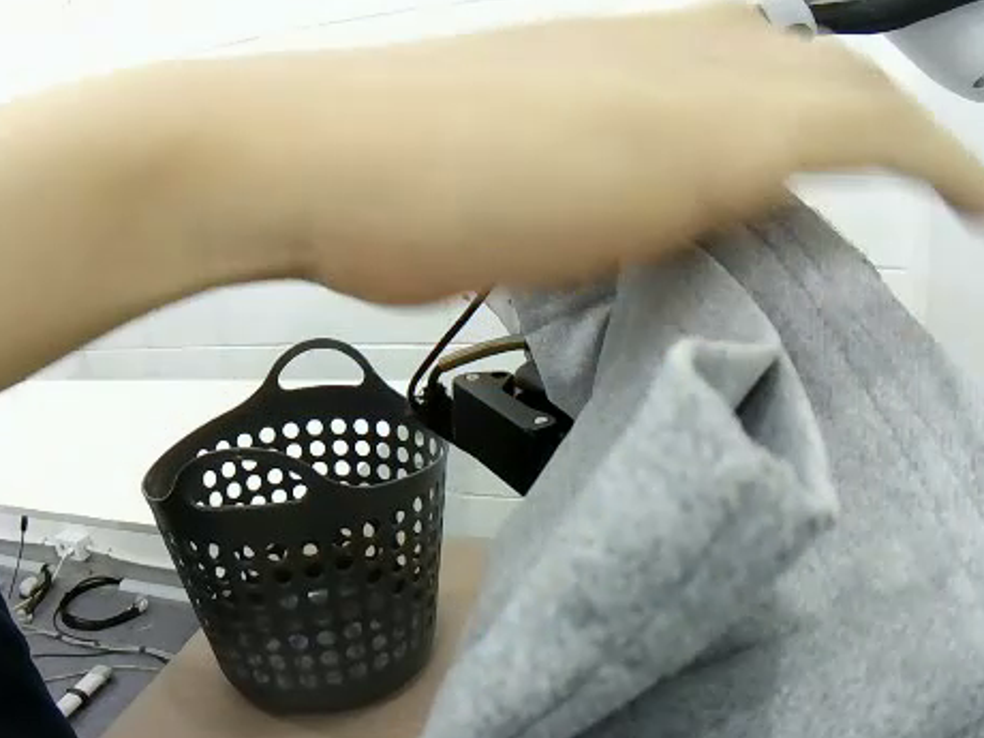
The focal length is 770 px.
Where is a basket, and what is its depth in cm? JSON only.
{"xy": [309, 565], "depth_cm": 52.2}
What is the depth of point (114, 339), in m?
2.084
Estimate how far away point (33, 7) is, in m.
1.794
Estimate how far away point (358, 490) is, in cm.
50.6
